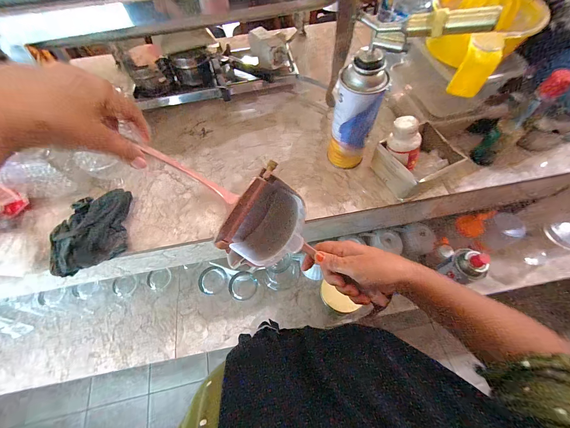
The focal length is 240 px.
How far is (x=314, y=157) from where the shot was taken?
1.539 feet

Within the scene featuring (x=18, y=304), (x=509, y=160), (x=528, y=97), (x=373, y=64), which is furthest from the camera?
(x=18, y=304)

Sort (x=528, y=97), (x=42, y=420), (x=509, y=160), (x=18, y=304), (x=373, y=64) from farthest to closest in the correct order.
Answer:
1. (x=42, y=420)
2. (x=18, y=304)
3. (x=509, y=160)
4. (x=528, y=97)
5. (x=373, y=64)

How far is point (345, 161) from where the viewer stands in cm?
43.8

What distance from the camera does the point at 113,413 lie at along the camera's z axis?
4.043 ft

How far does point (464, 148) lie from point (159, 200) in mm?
571

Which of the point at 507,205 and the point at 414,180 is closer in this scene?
the point at 414,180

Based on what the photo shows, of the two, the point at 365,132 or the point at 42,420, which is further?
the point at 42,420

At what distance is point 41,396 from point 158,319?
103.1 centimetres

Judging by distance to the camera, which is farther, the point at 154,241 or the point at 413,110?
the point at 413,110

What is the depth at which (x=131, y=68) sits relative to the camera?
49.1 cm

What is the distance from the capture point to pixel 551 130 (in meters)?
0.410

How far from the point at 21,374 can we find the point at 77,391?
83.0 centimetres

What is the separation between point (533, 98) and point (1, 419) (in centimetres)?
188.9

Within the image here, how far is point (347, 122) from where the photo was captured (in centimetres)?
36.8

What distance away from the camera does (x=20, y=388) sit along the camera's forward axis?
1.923 ft

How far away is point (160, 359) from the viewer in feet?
1.899

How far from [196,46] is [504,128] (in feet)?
1.959

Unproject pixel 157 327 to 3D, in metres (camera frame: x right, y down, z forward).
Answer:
(-0.321, 0.286, 0.612)

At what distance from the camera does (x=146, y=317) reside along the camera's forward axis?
0.625 m

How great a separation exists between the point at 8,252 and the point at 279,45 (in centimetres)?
61.0

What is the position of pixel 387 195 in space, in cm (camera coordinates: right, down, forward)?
(17.9, -3.2, 42.2)

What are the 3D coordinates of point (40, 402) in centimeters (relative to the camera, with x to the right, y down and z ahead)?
(-107.4, 82.5, 106.5)
